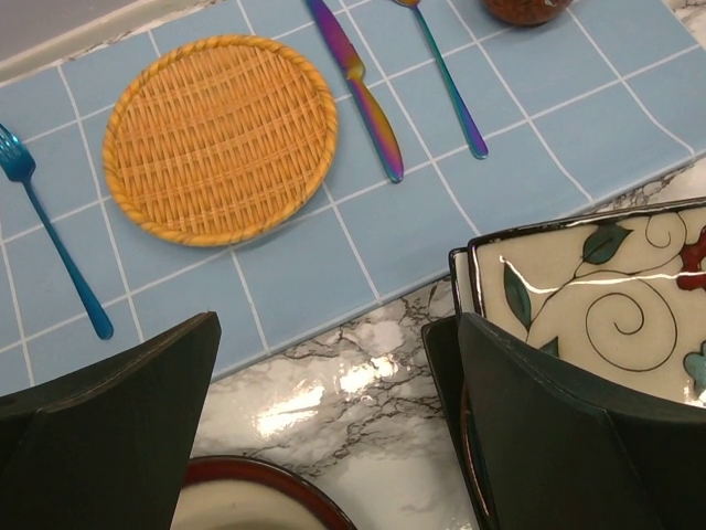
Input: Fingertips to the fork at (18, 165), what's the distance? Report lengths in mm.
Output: 344 mm
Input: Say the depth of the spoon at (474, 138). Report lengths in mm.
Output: 328 mm
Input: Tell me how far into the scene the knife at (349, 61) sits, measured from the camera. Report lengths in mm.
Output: 351 mm
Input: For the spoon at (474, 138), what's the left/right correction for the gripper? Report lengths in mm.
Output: Right by 97 mm
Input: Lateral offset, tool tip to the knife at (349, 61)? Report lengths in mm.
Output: Right by 1 mm
